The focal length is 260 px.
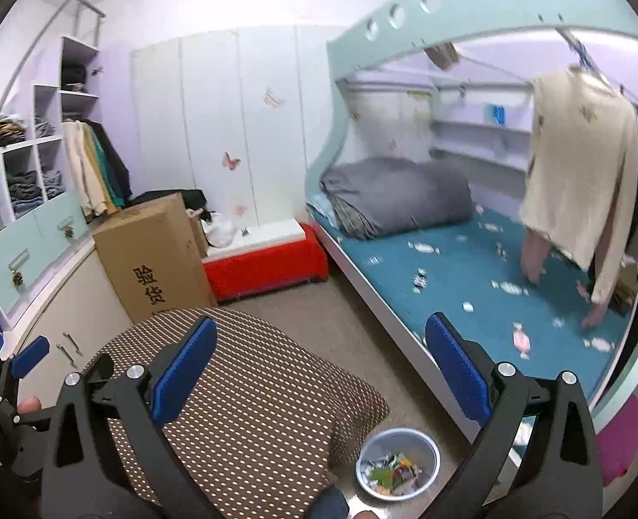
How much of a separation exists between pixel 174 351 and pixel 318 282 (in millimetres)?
1781

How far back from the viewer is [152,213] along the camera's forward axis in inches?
37.93

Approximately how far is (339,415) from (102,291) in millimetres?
1214

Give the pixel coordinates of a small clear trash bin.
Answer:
(398, 464)

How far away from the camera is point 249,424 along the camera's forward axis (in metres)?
0.327

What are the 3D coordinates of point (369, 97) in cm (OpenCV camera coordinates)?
(37.8, -120.3, 164.7)

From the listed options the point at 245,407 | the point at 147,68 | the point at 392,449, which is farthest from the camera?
the point at 147,68

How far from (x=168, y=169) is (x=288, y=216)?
37.65 inches

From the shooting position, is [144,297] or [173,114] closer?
[144,297]

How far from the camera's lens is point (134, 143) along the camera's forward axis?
49.87 inches

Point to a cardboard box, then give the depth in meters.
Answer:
(152,257), 1.033 meters

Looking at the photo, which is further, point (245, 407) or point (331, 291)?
point (331, 291)

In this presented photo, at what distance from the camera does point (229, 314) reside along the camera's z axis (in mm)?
554

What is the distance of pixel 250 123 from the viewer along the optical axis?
1525mm

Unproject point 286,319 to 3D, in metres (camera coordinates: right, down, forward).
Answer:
(-0.200, 0.369, 1.559)

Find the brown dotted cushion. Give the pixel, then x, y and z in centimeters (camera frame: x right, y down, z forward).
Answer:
(244, 409), at (-11.7, 23.9, 35.1)

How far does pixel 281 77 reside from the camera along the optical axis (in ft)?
4.679

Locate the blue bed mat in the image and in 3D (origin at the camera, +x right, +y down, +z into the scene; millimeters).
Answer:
(455,287), at (563, 121, 969)

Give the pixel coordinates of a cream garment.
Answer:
[581, 173]

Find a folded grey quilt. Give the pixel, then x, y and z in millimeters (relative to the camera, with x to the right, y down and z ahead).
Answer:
(398,196), at (441, -346, 1366)

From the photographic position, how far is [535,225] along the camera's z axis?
65.1 cm

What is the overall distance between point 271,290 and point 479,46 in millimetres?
2172

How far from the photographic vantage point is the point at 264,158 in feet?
5.483
